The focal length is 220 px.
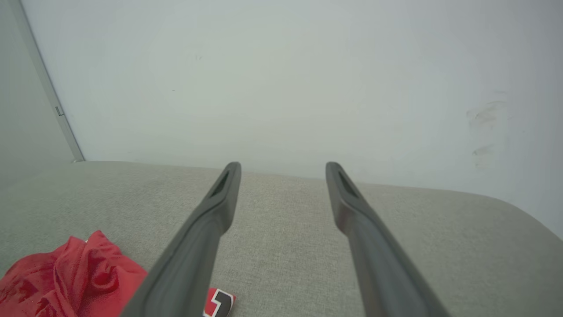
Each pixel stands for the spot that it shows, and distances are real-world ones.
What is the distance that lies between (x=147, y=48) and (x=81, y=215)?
0.522 metres

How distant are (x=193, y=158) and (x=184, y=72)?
28.1cm

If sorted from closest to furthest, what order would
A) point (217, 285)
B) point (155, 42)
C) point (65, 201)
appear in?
point (217, 285), point (65, 201), point (155, 42)

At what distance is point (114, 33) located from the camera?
0.648 metres

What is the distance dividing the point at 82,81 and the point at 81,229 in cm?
71.0

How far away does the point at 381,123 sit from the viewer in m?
0.554

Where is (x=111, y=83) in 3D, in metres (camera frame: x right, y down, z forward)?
(-0.579, -0.247, 0.724)

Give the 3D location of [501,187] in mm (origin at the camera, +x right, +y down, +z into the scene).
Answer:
(584, 85, 539)

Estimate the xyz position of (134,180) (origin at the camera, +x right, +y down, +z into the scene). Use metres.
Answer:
(-0.315, 0.053, 0.460)

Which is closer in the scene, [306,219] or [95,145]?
[306,219]

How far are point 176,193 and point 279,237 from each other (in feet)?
0.752

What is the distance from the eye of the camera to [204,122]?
68.3 cm

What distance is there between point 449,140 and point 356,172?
0.795 feet

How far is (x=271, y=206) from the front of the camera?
1.170 ft

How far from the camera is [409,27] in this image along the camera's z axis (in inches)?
18.10

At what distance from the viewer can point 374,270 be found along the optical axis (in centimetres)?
6.2

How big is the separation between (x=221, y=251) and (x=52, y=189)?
437mm

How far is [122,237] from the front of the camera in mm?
297

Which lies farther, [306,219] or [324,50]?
[324,50]

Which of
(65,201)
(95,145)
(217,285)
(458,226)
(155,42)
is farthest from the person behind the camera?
(95,145)

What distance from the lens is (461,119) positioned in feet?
1.648

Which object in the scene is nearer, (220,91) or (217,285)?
(217,285)

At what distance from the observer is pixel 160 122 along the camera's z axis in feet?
2.395
